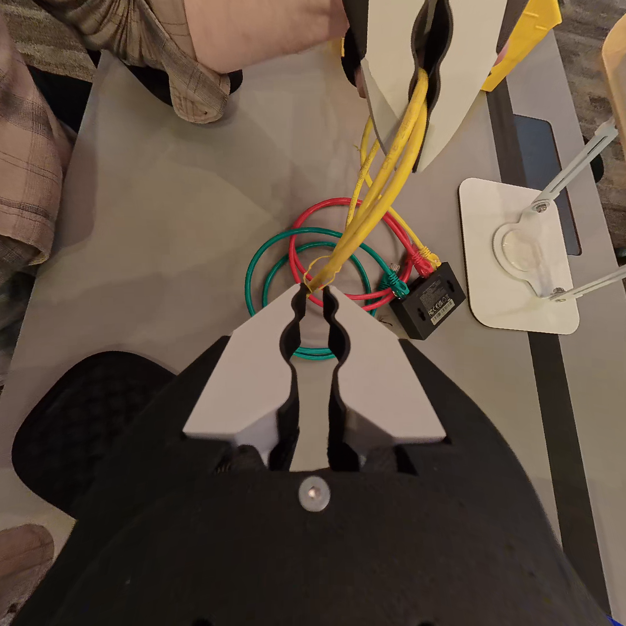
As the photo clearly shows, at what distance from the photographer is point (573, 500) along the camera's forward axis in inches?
12.00

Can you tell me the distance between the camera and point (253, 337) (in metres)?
0.095

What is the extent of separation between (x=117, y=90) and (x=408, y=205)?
1.320 feet

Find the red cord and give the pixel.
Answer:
[315,210]

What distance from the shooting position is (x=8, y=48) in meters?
0.218

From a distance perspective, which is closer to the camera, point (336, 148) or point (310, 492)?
point (310, 492)

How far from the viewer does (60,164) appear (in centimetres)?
28.0

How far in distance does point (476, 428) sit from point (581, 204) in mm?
569

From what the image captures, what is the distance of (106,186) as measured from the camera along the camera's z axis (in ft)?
0.981

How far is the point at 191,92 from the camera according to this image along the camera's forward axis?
0.288m

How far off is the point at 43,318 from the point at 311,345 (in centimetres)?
26.6

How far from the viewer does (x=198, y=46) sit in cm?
24.9

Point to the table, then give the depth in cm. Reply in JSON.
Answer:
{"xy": [169, 203], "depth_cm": 30.8}

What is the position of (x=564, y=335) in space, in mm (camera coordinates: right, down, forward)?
(341, 30, 357)

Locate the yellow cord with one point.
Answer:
(382,189)

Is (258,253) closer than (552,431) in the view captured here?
Yes

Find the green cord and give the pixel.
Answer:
[259,254]

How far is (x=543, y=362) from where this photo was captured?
342mm

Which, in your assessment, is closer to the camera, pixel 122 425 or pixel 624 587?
pixel 122 425

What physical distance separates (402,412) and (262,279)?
25.8 centimetres

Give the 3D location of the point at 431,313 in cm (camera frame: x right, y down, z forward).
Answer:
(13.5, 0.0, 30.1)

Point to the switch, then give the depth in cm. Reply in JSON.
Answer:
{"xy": [428, 301], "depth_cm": 30.0}
